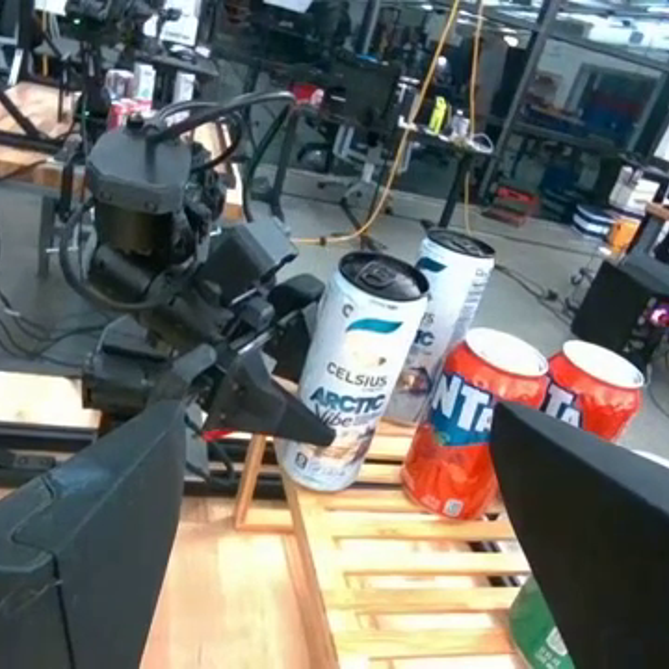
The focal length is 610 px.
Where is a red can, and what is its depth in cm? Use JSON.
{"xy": [493, 370], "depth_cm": 36.2}
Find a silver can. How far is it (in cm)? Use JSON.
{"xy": [456, 261], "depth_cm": 43.6}
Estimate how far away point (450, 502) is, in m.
0.400
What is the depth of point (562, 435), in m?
0.089
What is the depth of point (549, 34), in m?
4.743
